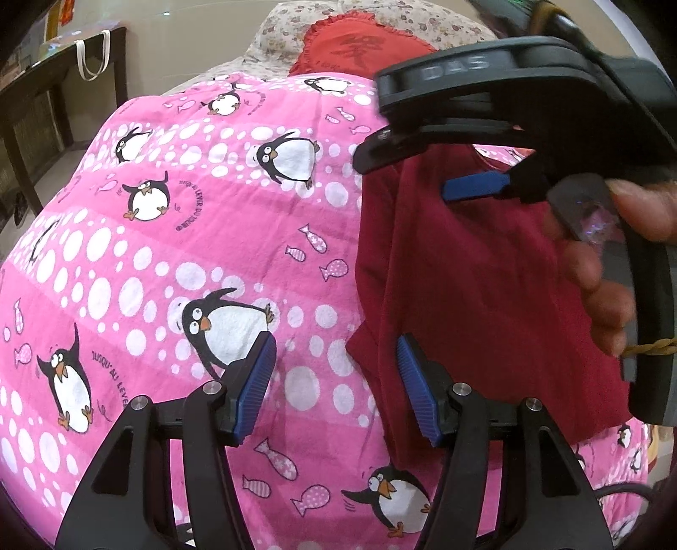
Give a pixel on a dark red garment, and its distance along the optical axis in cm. <465, 275>, 15 cm
